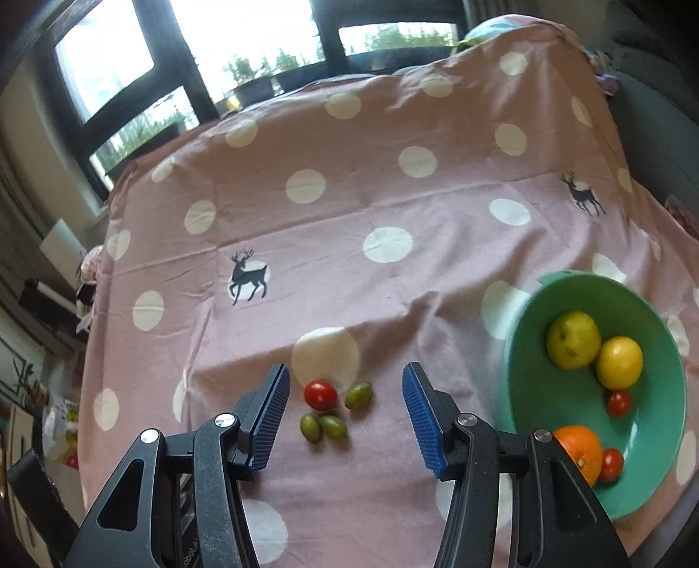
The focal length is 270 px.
Where in the image can you see a tomato?
(321, 394)
How far into the scene is the spot at (400, 318), counting from the camera?
around 24.4 cm
Straight-line distance, the green fruits @ (333, 426) to the spot at (414, 456)?
around 7.3 cm
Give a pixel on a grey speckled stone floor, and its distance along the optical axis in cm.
I don't see any grey speckled stone floor in this image.
How far is the green bowl @ (516, 340) located from the spot at (423, 137)?
around 40.9 cm
What's the distance to the spot at (275, 477) from the camera position?
around 20.4 cm
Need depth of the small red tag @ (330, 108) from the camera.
I don't see a small red tag.
